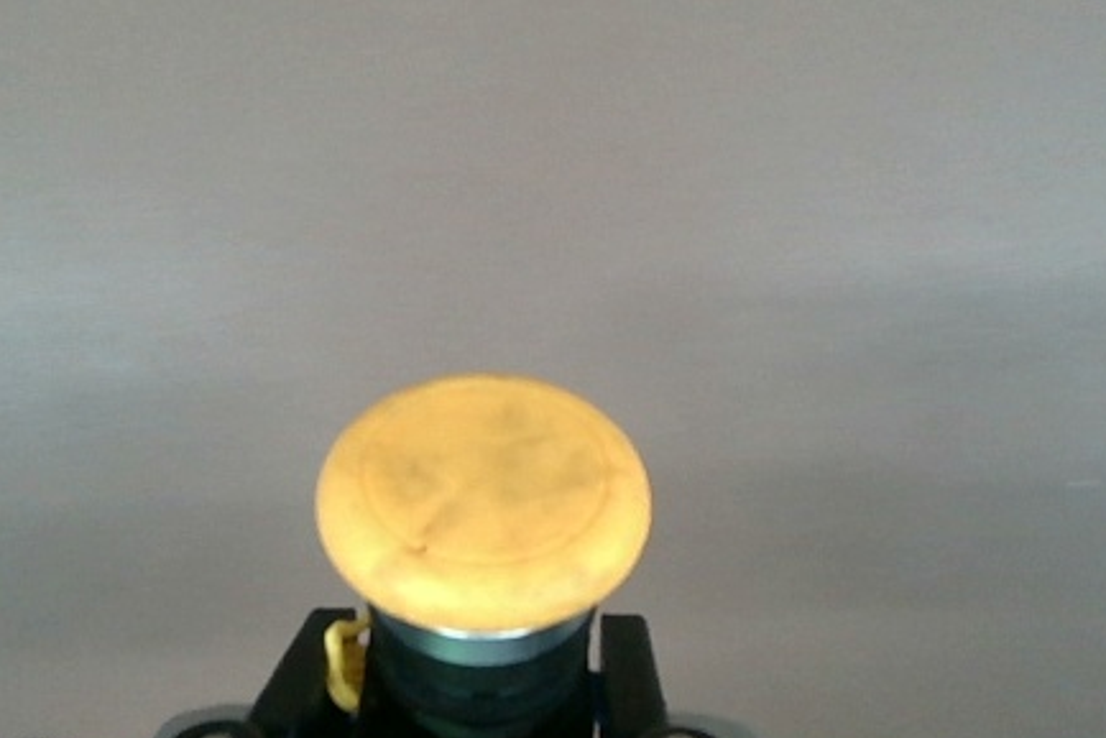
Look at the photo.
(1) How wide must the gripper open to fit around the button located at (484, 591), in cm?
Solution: 3.7 centimeters
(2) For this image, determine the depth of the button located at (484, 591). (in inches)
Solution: 4.3 inches
